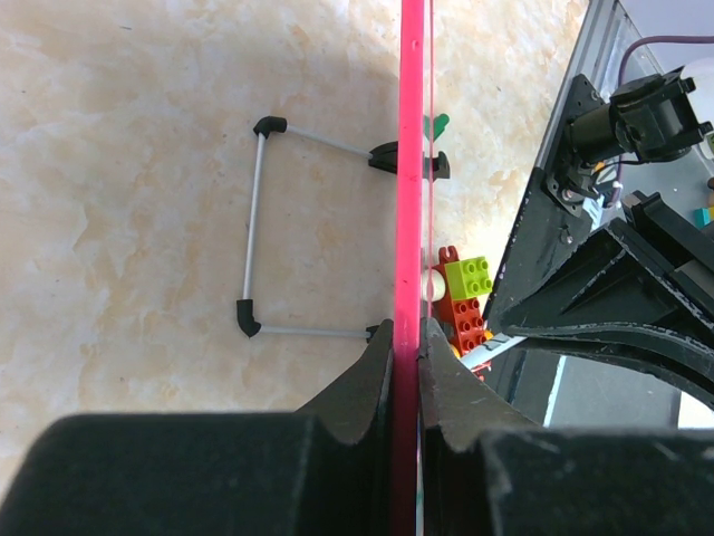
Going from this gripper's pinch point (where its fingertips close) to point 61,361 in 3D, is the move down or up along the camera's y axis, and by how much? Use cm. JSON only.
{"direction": "down", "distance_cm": 3.1}

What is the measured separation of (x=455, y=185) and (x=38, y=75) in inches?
12.83

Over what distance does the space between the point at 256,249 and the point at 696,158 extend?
0.82 metres

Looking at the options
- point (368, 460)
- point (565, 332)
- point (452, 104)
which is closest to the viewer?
point (368, 460)

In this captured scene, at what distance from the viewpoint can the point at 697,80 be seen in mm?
419

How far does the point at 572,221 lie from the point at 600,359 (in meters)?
0.35

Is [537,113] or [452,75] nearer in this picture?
[452,75]

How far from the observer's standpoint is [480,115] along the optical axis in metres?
0.49

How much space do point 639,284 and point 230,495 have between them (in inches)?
9.47

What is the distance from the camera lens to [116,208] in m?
0.30

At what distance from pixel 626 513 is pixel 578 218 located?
59.7 cm

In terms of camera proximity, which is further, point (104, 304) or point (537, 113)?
point (537, 113)

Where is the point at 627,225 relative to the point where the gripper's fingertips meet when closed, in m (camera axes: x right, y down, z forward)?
(0.123, -0.041, 0.086)

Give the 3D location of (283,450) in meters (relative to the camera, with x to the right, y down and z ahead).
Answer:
(-0.005, 0.012, 0.033)

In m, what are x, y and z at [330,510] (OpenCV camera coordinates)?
(-0.002, 0.019, 0.037)

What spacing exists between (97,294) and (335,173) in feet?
0.61

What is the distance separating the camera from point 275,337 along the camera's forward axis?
342 mm

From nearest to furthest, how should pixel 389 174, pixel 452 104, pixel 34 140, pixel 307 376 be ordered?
pixel 34 140, pixel 307 376, pixel 389 174, pixel 452 104

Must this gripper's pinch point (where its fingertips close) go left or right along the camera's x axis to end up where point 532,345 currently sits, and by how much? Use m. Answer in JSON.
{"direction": "right", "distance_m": 0.084}

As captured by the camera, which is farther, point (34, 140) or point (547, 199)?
point (547, 199)

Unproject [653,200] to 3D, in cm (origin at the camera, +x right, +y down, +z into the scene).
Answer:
(14.4, -3.3, 21.9)

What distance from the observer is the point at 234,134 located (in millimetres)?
347

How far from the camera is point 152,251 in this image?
0.31 metres

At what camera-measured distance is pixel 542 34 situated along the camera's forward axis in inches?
22.84

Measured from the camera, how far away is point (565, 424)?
0.50 meters

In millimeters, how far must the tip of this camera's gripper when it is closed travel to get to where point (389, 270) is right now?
256

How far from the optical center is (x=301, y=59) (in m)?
0.39
